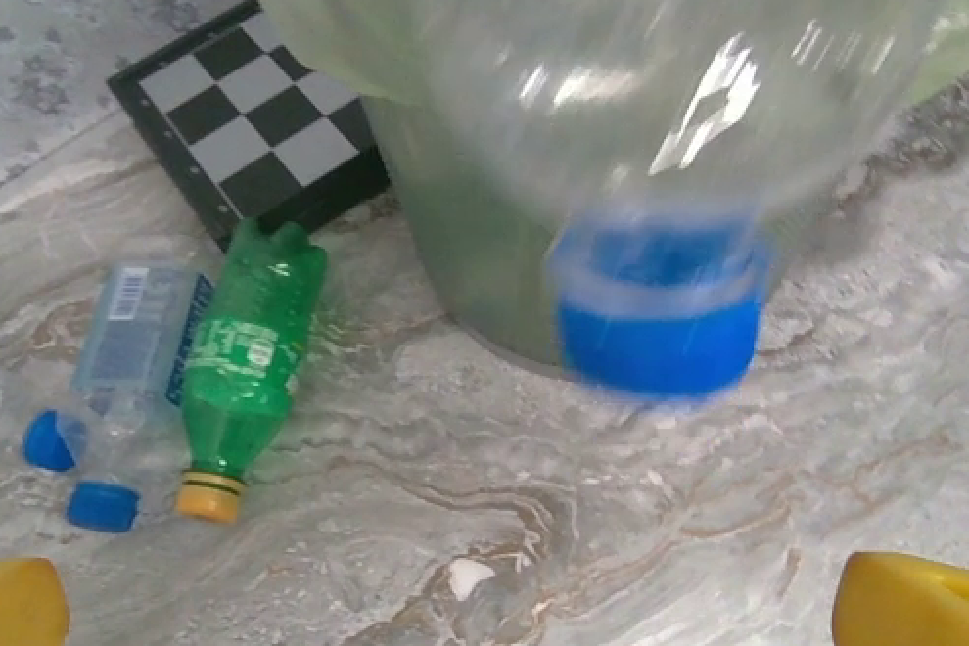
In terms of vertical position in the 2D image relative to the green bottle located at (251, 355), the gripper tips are further down.
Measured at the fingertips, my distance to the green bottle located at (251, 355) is 304 millimetres.
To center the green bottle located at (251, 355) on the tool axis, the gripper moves 95 millimetres to the left and 112 millimetres down.
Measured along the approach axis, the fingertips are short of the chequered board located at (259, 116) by 427 millimetres.
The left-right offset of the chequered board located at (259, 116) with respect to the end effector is 118 millimetres to the left.
